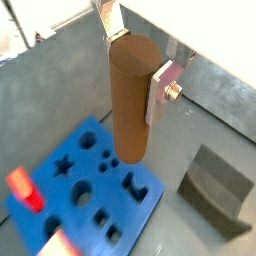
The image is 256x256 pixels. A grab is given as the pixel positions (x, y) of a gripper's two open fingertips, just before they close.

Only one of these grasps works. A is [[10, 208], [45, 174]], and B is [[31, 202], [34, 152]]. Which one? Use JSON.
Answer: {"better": "A", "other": "finger_hits_object"}

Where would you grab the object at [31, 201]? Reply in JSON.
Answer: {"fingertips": [[18, 204], [40, 181]]}

